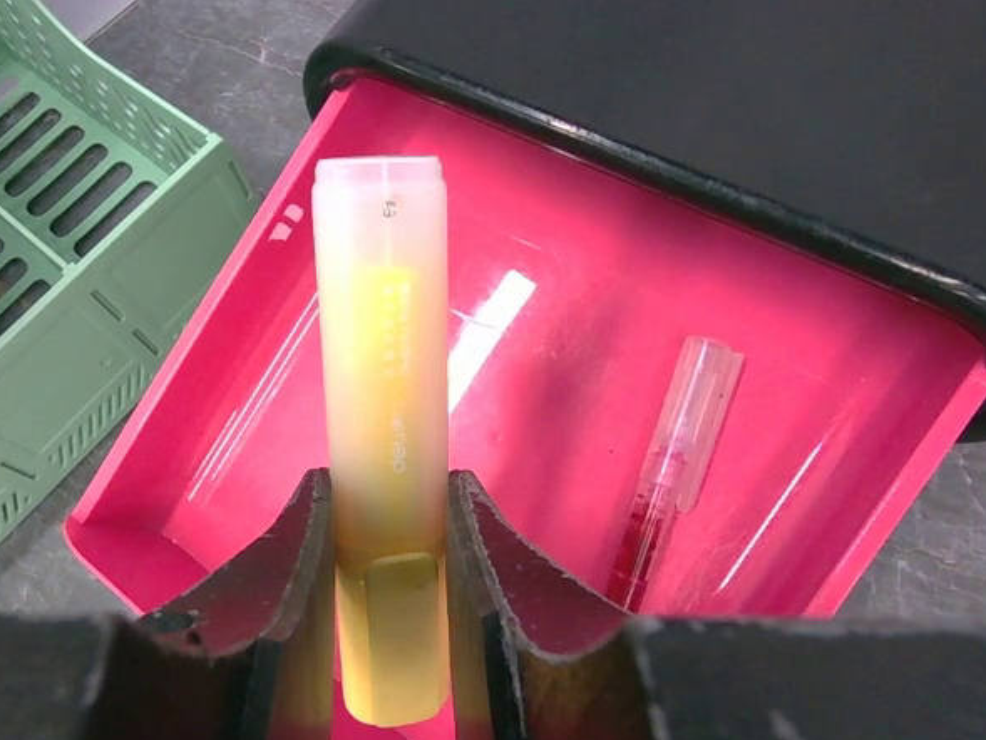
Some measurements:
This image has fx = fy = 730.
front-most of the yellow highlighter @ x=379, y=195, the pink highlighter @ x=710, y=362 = yellow highlighter
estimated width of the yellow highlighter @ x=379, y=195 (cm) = 2.1
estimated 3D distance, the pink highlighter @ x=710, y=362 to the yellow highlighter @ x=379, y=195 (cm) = 10.9
